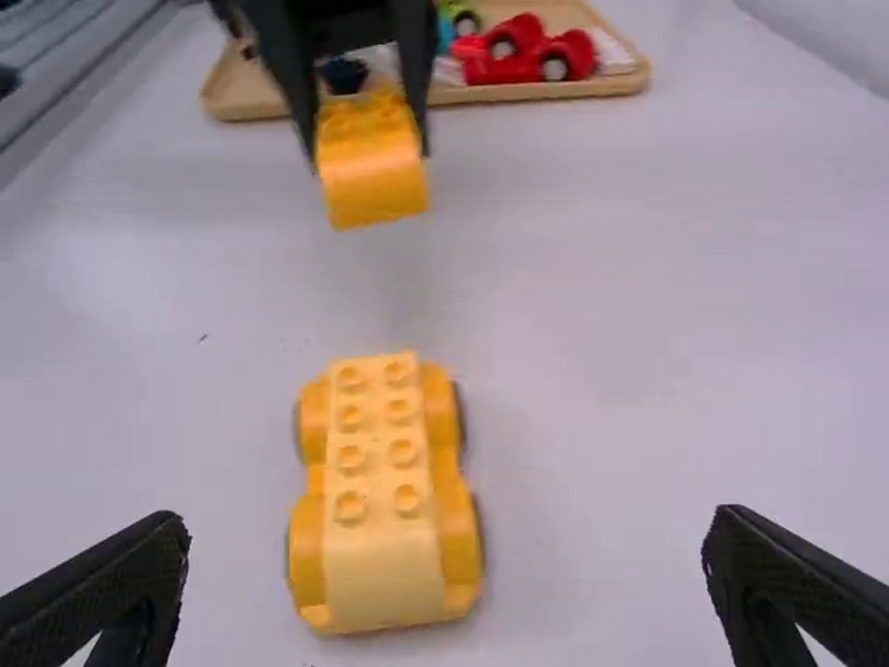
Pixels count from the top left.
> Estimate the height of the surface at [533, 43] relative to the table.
3.2 centimeters
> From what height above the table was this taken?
18.4 centimeters
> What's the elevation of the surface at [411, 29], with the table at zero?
12.9 centimeters
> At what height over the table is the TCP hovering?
9.2 centimeters
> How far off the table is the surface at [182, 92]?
0.0 centimeters
